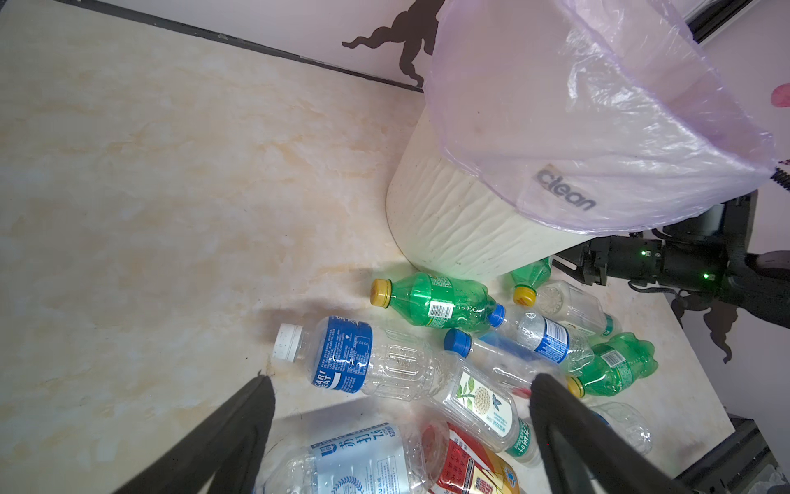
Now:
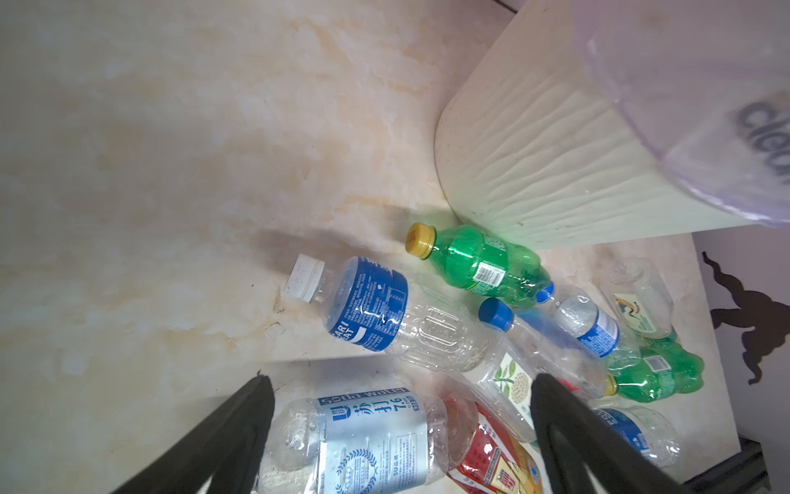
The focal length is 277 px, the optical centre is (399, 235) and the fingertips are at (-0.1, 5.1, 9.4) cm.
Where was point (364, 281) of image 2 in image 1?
[334, 334]
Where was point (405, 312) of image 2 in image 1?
[371, 353]
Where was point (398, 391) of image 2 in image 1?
[380, 425]
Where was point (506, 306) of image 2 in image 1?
[464, 333]
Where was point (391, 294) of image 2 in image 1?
[357, 341]
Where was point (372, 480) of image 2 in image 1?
out of view
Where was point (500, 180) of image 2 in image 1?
[432, 234]
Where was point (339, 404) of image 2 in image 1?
[327, 444]
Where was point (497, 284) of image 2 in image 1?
[449, 316]
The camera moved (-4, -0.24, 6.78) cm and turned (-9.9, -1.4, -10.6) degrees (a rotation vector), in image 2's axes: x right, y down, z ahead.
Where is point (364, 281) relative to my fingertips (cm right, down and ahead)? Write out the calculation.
Match in image 1: (334, 334)
Lens distortion: small
Without the rotation = (334, 334) rotated by (9.9, 1.4, 10.6) degrees = (332, 270)
Disparity in x = 332 - 364 = -32 px
Pixels from centre = 332 - 399 = -67 px
Depth = (focal length * move right - pixels from centre * move ahead) / disparity = (277 * (-4) - (-67) * 6.78) / (-32) = (-1108 - (-454.26)) / (-32) = -653.74 / (-32) = 20.4 cm
Right of the camera ~ -2.6 cm
Down from the camera ~ 3.2 cm
From the fingertips = (right, down, depth) - fingertips = (-2.6, 3.2, 20.4) - (-0.1, 5.1, 9.4) = (-2.5, -1.9, 11.0) cm
Between the fingers? no
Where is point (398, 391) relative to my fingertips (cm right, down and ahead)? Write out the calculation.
Match in image 1: (380, 425)
Lens distortion: small
Without the rotation = (380, 425) rotated by (9.9, 1.4, 10.6) degrees = (361, 356)
Disparity in x = 361 - 398 = -37 px
Pixels from centre = 361 - 399 = -38 px
Depth = (focal length * move right - pixels from centre * move ahead) / disparity = (277 * (-4) - (-38) * 6.78) / (-37) = (-1108 - (-257.64)) / (-37) = -850.36 / (-37) = 23.0 cm
Right of the camera ~ 0.0 cm
Down from the camera ~ 12.2 cm
From the fingertips = (right, down, depth) - fingertips = (0.0, 12.2, 23.0) - (-0.1, 5.1, 9.4) = (0.1, 7.1, 13.6) cm
Between the fingers? no
